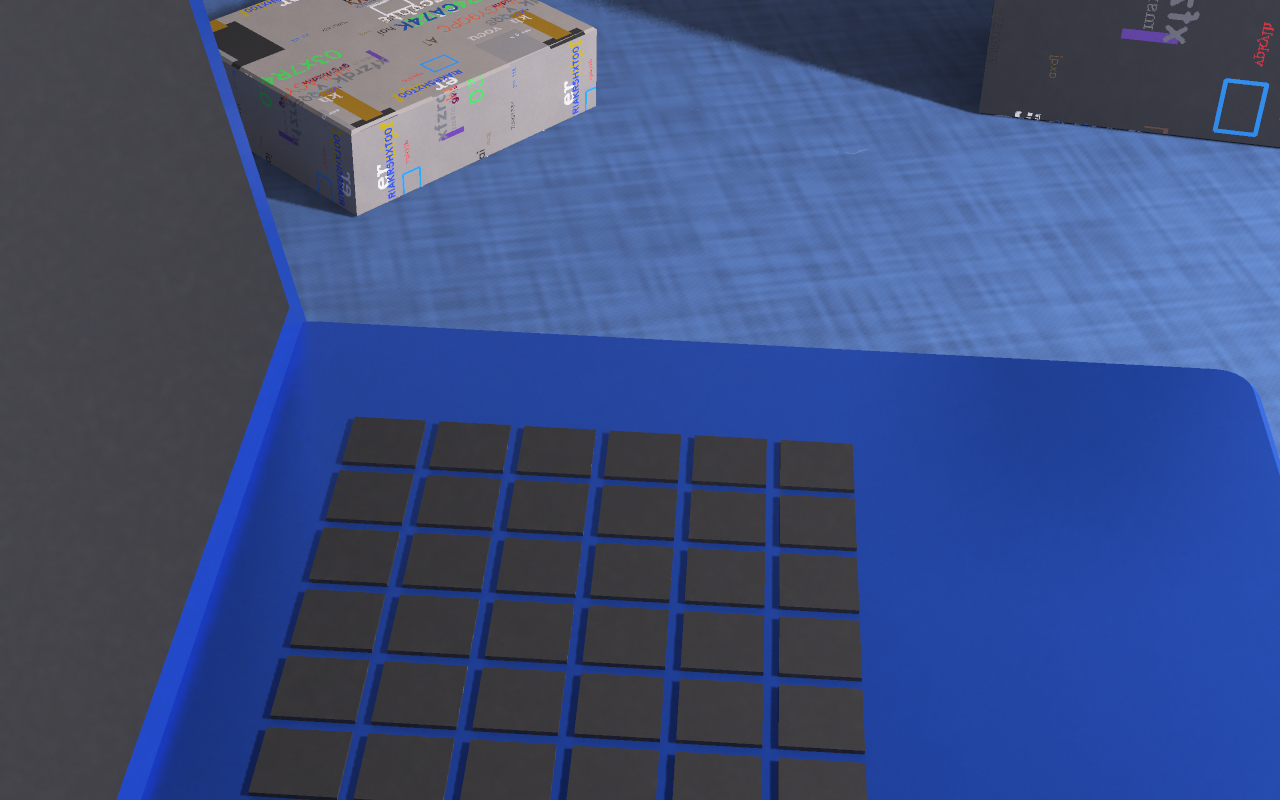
<question>Q: distance between the box at (x=400, y=86) and the point at (x=384, y=554)?</question>
<answer>Going straight from the box at (x=400, y=86) to the point at (x=384, y=554) covers 176 mm.</answer>
<question>What depth does the camera see the box at (x=400, y=86) at?</question>
<answer>The distance from the camera to the box at (x=400, y=86) is 545 mm.</answer>
<question>Say which is more distant from the camera: the point at (x=499, y=252) or the point at (x=499, y=537).</question>
<answer>Of the two, the point at (x=499, y=252) and the point at (x=499, y=537), the farther is the point at (x=499, y=252).</answer>
